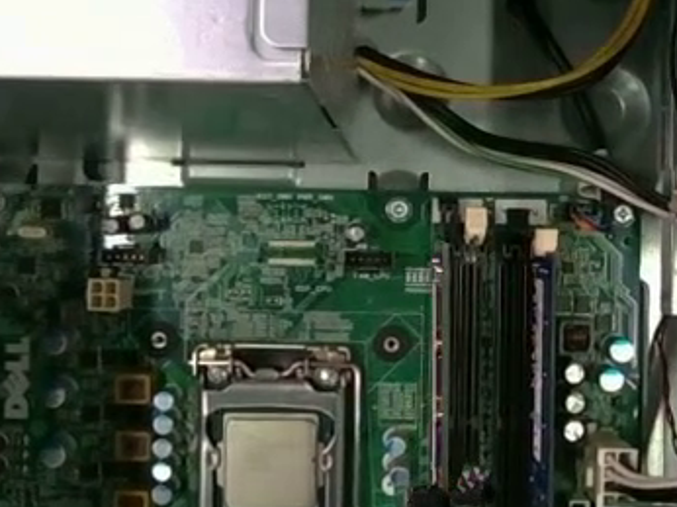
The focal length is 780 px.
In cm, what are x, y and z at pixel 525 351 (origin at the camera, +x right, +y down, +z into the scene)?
(5.9, 3.1, 24.1)

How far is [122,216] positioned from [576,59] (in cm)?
15.9

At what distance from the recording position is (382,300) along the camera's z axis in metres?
0.251

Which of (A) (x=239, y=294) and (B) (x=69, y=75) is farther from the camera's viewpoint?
(A) (x=239, y=294)

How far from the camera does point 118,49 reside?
11.2 centimetres

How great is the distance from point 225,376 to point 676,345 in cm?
15.1

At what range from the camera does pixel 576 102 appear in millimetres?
253

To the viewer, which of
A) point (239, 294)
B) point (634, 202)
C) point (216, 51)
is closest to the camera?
point (216, 51)

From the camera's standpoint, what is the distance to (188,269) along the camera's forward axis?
0.839ft

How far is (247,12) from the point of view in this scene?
0.110 metres

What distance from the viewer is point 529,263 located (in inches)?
9.26

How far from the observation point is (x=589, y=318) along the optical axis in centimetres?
24.5

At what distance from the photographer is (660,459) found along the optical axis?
0.255m

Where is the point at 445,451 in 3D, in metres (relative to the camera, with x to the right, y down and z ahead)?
(0.034, 0.062, 0.245)

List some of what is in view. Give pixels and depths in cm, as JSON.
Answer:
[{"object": "processor", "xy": [267, 462], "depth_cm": 25.0}]

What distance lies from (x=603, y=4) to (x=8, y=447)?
0.245m

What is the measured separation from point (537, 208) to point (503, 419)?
0.223 ft
